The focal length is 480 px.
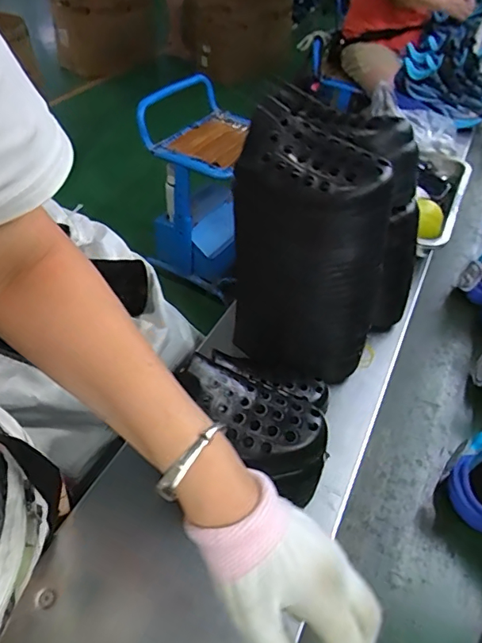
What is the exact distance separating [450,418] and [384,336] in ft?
0.446

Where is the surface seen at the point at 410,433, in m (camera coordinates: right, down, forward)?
(0.206, 0.136, 0.580)

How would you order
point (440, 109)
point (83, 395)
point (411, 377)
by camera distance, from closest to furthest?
point (83, 395) < point (411, 377) < point (440, 109)

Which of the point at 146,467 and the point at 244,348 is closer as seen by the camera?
the point at 146,467

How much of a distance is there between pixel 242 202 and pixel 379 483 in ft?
1.139

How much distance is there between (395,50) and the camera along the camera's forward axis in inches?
68.78

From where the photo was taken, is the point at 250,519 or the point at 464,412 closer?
the point at 250,519

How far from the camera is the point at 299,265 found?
1.661ft

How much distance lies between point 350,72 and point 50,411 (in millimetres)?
1814

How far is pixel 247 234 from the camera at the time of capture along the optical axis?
21.27 inches

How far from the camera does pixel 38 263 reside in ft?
0.945

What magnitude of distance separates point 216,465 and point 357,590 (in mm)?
115

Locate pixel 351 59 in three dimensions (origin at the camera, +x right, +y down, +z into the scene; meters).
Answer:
(0.421, -0.996, 1.817)

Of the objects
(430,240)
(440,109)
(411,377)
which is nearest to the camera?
(411,377)

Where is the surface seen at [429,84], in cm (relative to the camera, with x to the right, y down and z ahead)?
(47.7, -59.9, 120.8)

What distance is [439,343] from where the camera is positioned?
0.719 meters

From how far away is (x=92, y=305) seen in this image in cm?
29.8

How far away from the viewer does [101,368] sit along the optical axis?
287mm

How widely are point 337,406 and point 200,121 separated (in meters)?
1.362

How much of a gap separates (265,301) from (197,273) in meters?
1.159

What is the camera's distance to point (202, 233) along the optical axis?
1.841 m

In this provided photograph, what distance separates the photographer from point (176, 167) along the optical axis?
1482mm

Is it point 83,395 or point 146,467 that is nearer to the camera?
point 83,395
